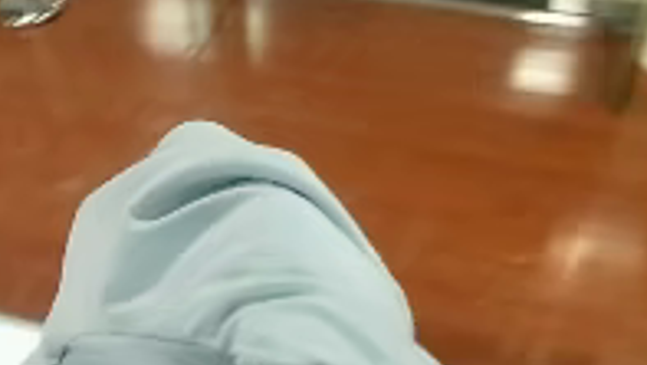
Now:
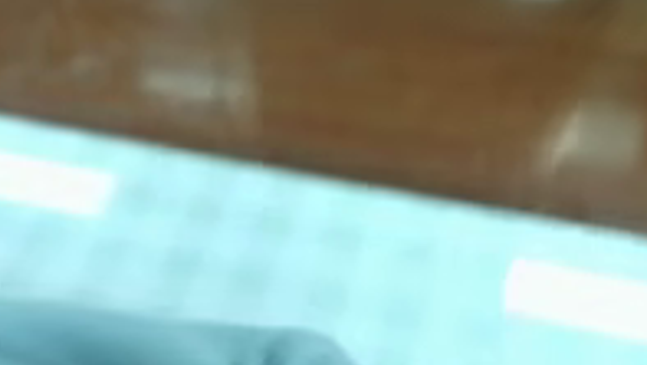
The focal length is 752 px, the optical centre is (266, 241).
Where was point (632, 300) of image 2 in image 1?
out of view
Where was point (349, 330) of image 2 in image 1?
out of view
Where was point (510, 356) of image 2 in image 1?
out of view
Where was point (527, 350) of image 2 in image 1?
out of view
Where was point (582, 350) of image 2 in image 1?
out of view
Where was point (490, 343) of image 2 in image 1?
out of view
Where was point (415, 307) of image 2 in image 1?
out of view
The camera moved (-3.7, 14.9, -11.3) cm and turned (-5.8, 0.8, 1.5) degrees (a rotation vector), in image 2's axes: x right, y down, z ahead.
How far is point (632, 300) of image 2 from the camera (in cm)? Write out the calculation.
Same point in image 1: out of view, so can't triangulate
Depth ≈ 75.4 cm
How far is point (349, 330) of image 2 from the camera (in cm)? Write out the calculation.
Same point in image 1: out of view, so can't triangulate
Depth ≈ 74.5 cm
